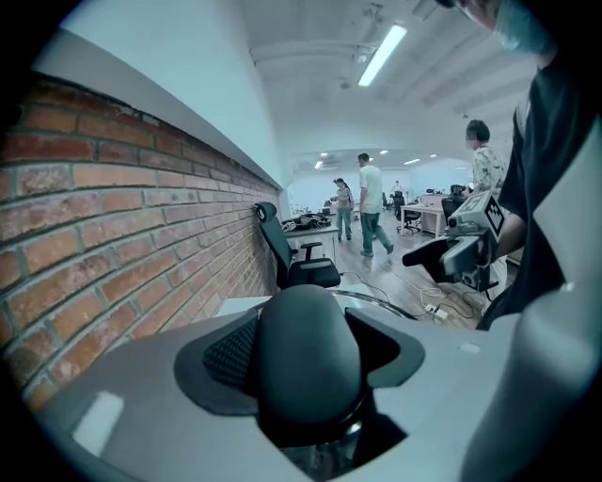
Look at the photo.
In terms of distance from the camera, does the spot at (277,110) exceed the spot at (236,330)? Reply YES or NO. YES
Say the depth of the spot at (288,151). A rough figure will do. 2.67 meters
Which has more distance from the camera: the spot at (335,346) or the spot at (426,176)? the spot at (426,176)
